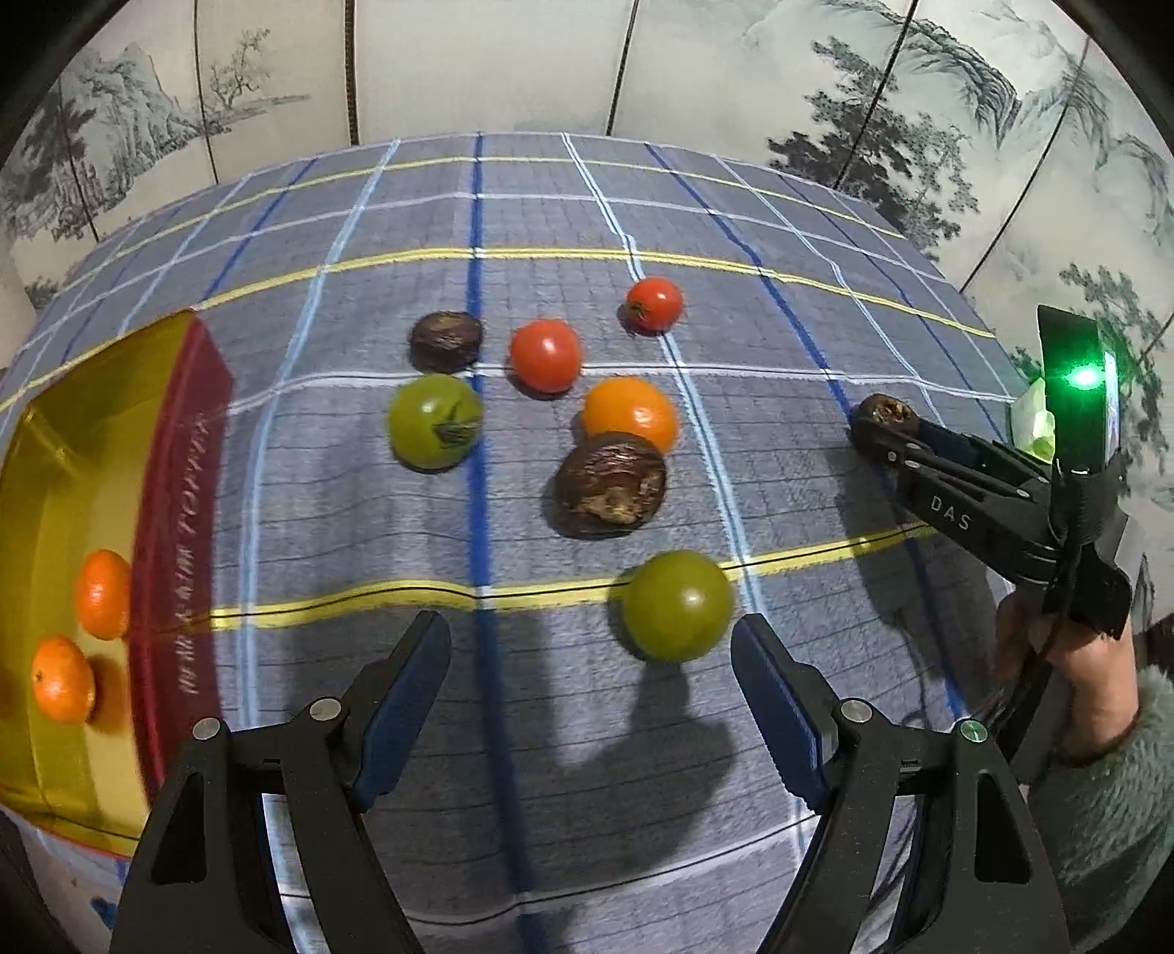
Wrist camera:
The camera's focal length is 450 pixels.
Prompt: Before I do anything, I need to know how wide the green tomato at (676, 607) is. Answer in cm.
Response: 3.7

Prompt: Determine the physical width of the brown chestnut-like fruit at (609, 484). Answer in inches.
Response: 1.5

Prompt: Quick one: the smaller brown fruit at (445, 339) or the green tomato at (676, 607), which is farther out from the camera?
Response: smaller brown fruit

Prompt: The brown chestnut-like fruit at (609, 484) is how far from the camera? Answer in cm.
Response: 14.6

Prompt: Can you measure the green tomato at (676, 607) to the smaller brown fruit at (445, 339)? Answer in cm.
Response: 14.8

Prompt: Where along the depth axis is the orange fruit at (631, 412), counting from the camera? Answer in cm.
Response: 16.5

